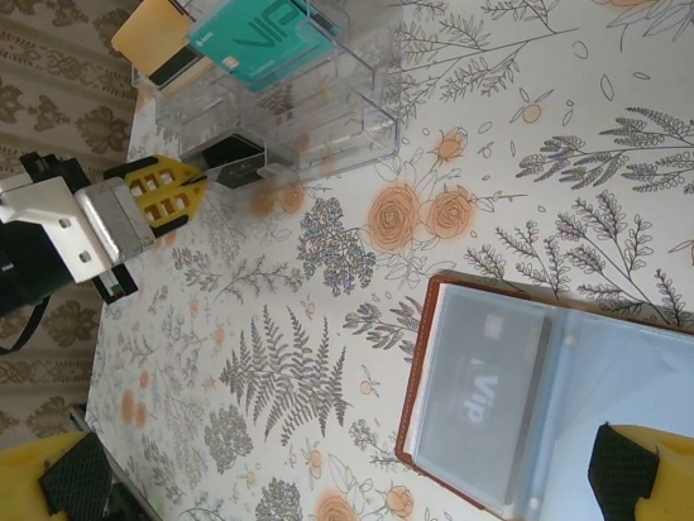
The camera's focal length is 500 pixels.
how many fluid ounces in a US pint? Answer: A US pint is 16 US fluid ounces.
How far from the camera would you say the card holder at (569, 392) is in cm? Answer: 20 centimeters.
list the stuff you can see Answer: A clear plastic rack, teal, yellow and black cards, an open brown-edged card wallet, a robot arm, yellow gripper fingers and a floral tablecloth.
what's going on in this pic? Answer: A robot arm with a yellow gripper is at a clear plastic rack of cards, on a table with a floral covering and an open wallet-like holder.
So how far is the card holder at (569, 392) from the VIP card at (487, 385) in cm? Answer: 4 centimeters.
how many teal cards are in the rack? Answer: There is one teal card.
